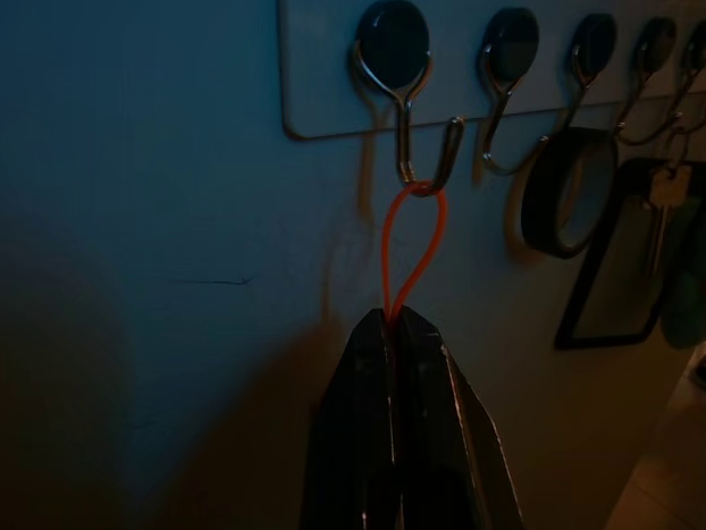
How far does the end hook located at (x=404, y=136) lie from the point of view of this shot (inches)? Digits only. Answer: 4.5
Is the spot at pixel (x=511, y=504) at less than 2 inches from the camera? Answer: no
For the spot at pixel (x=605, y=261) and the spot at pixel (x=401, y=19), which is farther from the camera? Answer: spot at pixel (x=605, y=261)
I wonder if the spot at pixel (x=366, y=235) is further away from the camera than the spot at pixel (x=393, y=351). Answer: yes
